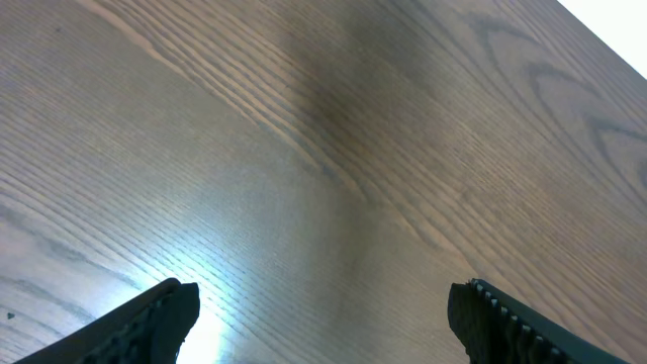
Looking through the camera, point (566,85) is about 16.1 inches away.
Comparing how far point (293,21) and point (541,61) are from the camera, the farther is point (541,61).
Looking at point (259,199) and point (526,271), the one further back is point (526,271).
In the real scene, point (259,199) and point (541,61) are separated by 15.0 inches, point to point.
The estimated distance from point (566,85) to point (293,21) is 13.6 inches.
